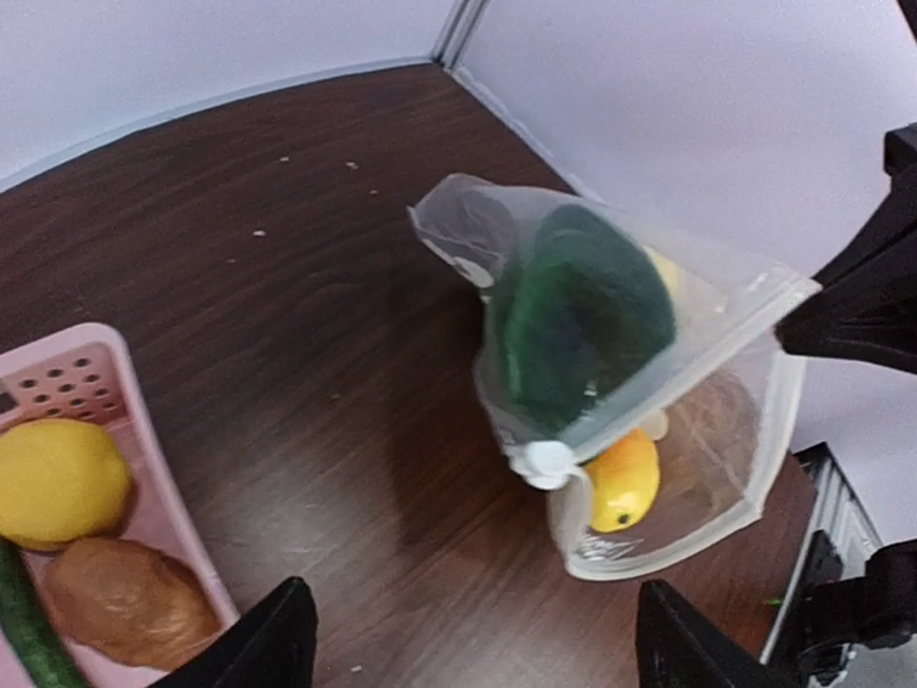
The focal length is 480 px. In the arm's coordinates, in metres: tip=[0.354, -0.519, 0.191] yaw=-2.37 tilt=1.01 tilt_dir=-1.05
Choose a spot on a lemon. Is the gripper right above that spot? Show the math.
Lemon: at (65, 473)
Going straight down, the gripper lands at: (354, 609)
Gap right in the picture ~ -0.148 m
Gap up in the picture ~ 0.033 m
Picture right, in the arm's axes = (cos(yaw), sin(yaw)) = (cos(-2.37), sin(-2.37)) = (-0.717, -0.697)
Picture up, in the arm's axes = (-sin(yaw), cos(yaw)) = (0.697, -0.717)
Move = gap right * picture right + gap up * picture up = -0.148 * (-0.717, -0.697) + 0.033 * (0.697, -0.717) = (0.129, 0.079) m
Target = tip + move = (0.354, -0.519) + (0.129, 0.079) = (0.483, -0.440) m
Length of the move = sqrt(0.129**2 + 0.079**2) = 0.151 m
Lined up (within 0.02 m)? 0.151 >= 0.02, so no
